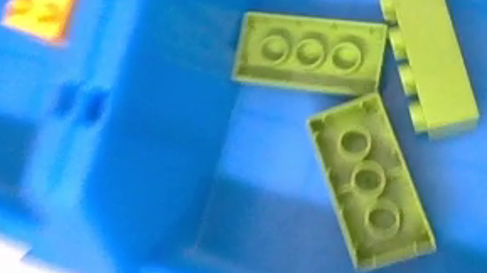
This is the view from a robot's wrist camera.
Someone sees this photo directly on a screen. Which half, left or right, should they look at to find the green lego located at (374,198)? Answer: right
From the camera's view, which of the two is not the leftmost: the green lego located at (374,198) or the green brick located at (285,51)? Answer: the green lego
